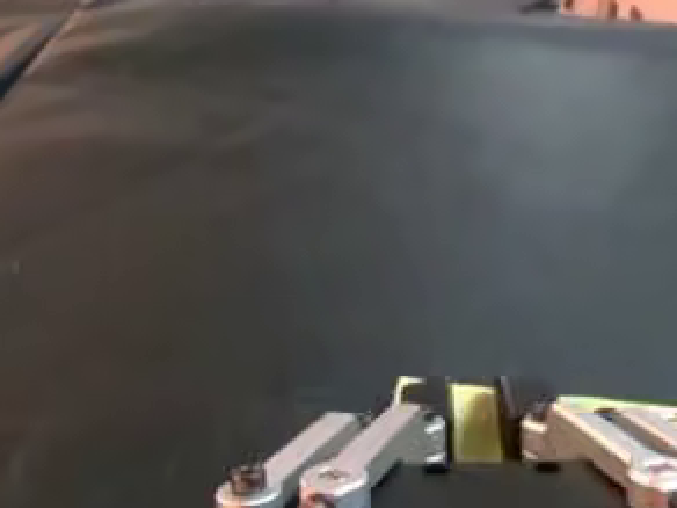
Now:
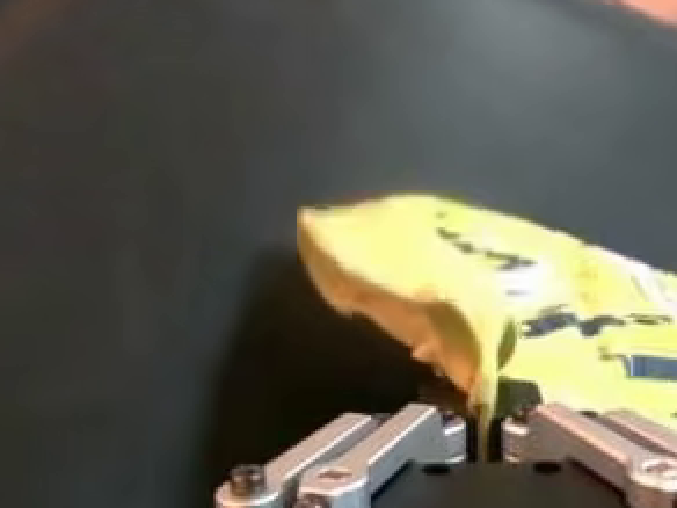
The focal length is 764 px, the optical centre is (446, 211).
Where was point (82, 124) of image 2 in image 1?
out of view
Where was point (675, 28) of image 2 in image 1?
out of view
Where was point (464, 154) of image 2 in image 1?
[452, 240]
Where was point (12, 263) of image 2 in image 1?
out of view
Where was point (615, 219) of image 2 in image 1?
[655, 269]
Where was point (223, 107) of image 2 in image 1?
[152, 265]
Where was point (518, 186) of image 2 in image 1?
[524, 262]
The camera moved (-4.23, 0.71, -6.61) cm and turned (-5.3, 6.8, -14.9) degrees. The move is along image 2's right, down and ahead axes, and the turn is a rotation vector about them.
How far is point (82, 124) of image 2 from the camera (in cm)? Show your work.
In image 1: out of view, so can't triangulate
Depth by eye ≈ 29.8 cm
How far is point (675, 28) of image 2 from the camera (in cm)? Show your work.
In image 1: out of view, so can't triangulate
Depth by eye ≈ 57.1 cm
